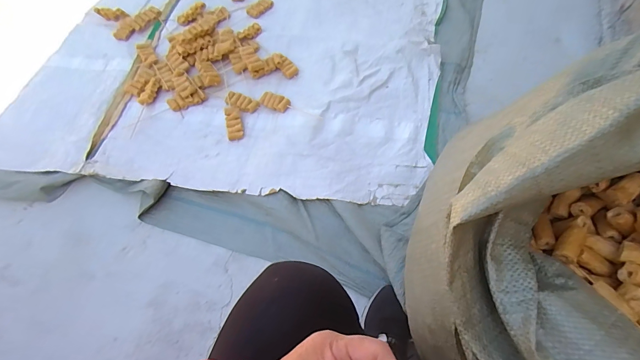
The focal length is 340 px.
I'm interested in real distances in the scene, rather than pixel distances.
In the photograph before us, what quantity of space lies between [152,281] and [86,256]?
0.621ft

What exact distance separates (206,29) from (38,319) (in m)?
0.859

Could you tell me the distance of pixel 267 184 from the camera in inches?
33.23

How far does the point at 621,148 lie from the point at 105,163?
1013 mm

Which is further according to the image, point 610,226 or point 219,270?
point 219,270

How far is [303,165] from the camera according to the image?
0.857 meters

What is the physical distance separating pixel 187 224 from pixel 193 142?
22.9 cm

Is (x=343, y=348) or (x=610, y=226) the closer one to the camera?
(x=343, y=348)

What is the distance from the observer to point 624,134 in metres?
0.230

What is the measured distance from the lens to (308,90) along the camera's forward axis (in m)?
0.970

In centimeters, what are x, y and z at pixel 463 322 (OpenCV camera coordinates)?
(11.6, 11.5, 26.6)

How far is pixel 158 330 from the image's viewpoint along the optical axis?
0.749 meters

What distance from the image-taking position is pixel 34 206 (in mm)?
911

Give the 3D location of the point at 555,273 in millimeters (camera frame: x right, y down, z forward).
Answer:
(208, 82, 287)

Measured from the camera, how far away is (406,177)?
842 mm

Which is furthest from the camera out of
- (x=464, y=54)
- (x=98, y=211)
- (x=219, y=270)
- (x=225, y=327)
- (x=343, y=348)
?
(x=464, y=54)

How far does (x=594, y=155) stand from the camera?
0.761ft

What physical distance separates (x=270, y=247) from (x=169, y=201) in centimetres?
27.9

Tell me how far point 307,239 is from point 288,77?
491 mm

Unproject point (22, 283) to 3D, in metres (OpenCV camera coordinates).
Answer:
(-0.674, 0.236, 0.836)

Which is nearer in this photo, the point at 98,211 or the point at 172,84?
the point at 98,211

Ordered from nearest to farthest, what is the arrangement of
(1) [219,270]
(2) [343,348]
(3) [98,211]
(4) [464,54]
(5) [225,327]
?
1. (2) [343,348]
2. (5) [225,327]
3. (1) [219,270]
4. (3) [98,211]
5. (4) [464,54]

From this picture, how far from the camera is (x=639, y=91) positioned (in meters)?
0.226
